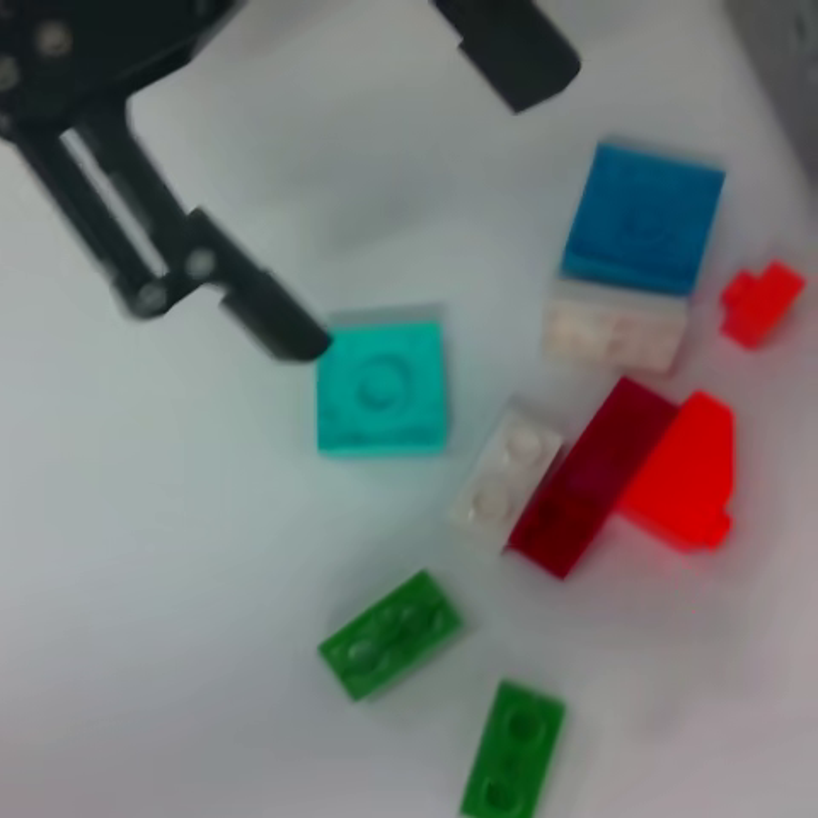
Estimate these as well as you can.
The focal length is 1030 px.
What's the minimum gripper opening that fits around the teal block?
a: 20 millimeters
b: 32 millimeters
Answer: b
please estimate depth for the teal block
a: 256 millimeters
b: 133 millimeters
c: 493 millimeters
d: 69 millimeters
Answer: a
